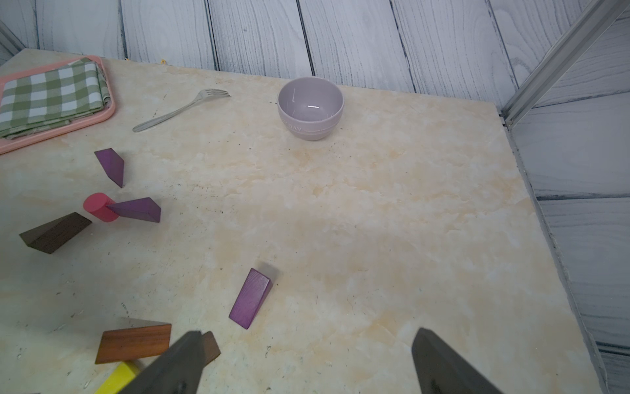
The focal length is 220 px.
(1) To point the jaws dead-on at the lilac bowl located at 309,97, how much should they move horizontally and vertically in the tool frame?
1: left 0.6 cm / up 7.8 cm
2: left 0.6 cm / down 7.8 cm
Solution: 1: left 0.6 cm / up 7.8 cm
(2) How far is it, along the gripper's heading, from the fingertips to the lilac bowl located at 309,97?
1: 38.7 cm
2: 76.4 cm
3: 19.6 cm
Solution: 1: 38.7 cm
